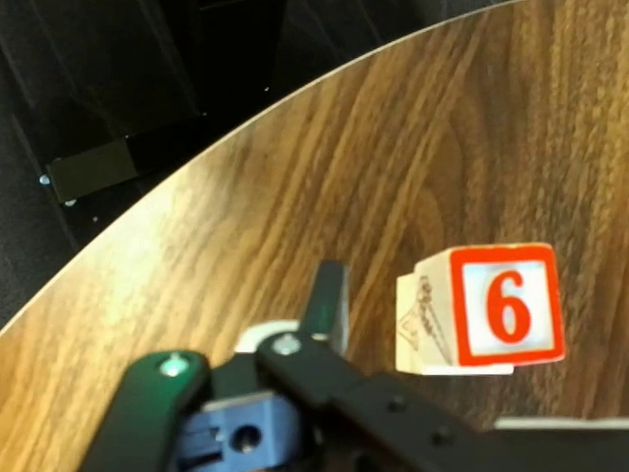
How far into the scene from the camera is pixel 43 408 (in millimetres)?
192

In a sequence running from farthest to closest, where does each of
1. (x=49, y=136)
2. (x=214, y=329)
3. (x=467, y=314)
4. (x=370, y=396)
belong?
(x=49, y=136) → (x=214, y=329) → (x=467, y=314) → (x=370, y=396)

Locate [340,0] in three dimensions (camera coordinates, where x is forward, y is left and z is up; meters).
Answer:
(1.321, -0.056, 0.501)

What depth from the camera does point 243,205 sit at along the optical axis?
20.9 centimetres

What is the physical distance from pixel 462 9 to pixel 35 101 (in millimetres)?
885

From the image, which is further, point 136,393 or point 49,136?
point 49,136

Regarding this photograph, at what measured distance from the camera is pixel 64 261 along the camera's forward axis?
1.20 metres

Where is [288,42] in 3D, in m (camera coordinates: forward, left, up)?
(1.288, 0.052, 0.397)

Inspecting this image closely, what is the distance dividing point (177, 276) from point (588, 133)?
0.526ft

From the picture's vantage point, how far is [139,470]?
89 mm

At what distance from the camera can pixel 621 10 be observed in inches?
9.61

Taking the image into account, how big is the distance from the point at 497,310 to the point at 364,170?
82 mm

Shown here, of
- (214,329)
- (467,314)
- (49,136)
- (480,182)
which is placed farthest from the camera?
(49,136)

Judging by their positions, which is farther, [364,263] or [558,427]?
[364,263]

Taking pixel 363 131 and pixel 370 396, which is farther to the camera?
pixel 363 131

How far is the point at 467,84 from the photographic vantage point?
228mm

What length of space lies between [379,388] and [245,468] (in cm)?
3.8

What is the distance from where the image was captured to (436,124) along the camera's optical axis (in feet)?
0.73

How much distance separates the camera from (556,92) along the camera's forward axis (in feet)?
0.76

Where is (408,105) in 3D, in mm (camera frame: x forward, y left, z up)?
(224, -34, 47)

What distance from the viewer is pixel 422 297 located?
0.17 meters

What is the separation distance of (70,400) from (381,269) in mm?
101

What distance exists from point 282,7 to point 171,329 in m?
0.59
